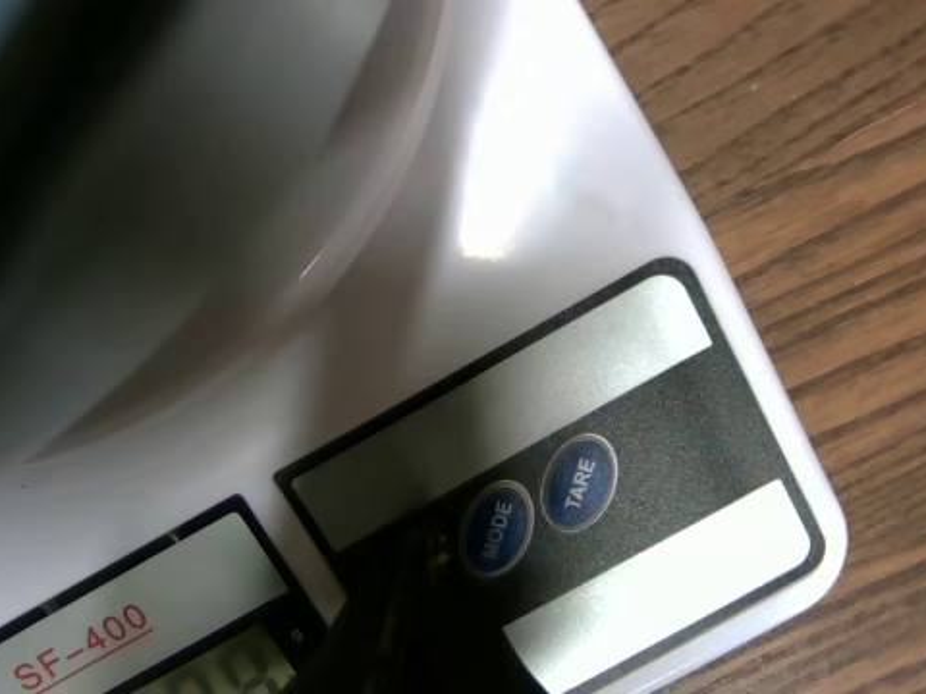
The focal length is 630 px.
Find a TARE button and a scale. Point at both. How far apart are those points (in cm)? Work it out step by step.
TARE button: at (583, 471), depth ~ 9.4 cm
Scale: at (510, 411), depth ~ 9.2 cm
Offset in the image plane ~ 1.5 cm
Depth offset = 9.4 - 9.2 = 0.2 cm
Total distance = sqrt(offset in the image plane**2 + depth offset**2) = sqrt(1.5**2 + 0.2**2) = 1.5 cm
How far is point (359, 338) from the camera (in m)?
0.092
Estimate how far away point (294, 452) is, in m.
0.092
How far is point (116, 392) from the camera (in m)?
0.095
